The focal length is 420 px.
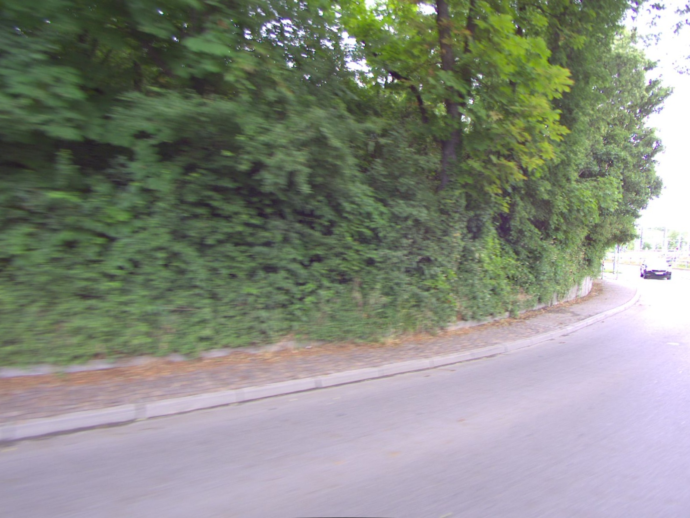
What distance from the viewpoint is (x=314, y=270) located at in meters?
6.90

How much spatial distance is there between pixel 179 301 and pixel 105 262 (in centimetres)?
98

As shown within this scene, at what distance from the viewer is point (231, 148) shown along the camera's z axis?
5.33 metres

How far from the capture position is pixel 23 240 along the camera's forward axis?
4833mm

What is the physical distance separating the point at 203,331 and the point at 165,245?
121cm

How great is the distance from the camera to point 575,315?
11.0 metres

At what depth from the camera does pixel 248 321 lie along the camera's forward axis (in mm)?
6017

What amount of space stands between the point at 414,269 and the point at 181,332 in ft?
14.8

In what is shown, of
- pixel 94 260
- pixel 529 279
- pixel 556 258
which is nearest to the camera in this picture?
pixel 94 260

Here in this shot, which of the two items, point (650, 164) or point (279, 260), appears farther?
point (650, 164)

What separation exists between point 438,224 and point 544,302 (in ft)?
22.0

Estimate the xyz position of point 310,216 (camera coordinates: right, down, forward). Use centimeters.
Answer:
(-56, -66, 691)

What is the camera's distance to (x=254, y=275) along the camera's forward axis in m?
6.25

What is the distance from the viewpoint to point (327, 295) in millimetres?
6951

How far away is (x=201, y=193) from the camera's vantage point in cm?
567

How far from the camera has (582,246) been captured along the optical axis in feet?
56.5

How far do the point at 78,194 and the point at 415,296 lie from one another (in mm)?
5453

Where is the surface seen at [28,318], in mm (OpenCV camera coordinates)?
(-3507, 638, 4720)

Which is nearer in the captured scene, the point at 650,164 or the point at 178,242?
the point at 178,242

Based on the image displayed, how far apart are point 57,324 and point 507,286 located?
9.50 metres

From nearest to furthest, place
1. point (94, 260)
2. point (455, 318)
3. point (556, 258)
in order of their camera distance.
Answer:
point (94, 260)
point (455, 318)
point (556, 258)

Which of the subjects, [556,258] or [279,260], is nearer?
[279,260]

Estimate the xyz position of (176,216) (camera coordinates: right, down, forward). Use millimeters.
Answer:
(-2345, -568, 5934)
